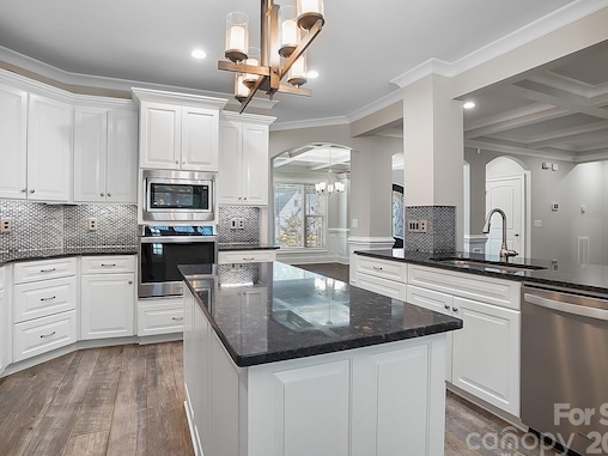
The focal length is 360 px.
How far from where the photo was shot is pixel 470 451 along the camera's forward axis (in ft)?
6.48

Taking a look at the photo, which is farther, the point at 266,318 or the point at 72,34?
the point at 72,34

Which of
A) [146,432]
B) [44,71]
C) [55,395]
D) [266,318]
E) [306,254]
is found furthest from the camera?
[306,254]

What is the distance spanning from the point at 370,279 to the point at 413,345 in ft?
7.27

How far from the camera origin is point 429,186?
335 cm

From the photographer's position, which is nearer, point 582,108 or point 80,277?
point 80,277

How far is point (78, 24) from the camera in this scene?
2585 millimetres

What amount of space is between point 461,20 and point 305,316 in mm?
2528

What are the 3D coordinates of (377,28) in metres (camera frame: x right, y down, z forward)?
(0.55, -1.50, 2.69)

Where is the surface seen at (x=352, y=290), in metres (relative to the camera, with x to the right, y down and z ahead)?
(0.21, 0.28, 1.62)

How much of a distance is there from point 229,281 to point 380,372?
36.7 inches

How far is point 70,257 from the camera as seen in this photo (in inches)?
127

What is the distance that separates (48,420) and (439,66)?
3965 mm

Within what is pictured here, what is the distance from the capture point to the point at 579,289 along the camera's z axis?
1.83 meters

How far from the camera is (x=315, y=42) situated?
2.97 metres

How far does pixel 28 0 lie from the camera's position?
230 cm

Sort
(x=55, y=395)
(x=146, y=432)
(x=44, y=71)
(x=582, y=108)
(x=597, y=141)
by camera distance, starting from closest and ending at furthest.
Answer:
(x=146, y=432), (x=55, y=395), (x=44, y=71), (x=582, y=108), (x=597, y=141)

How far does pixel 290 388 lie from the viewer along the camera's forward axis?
0.96 m

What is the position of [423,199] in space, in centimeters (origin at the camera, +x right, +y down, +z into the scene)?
(111, -27, 341)

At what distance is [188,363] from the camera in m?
2.17

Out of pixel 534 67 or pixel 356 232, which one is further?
pixel 356 232

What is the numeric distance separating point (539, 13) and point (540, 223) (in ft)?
17.9

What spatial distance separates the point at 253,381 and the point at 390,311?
22.6 inches
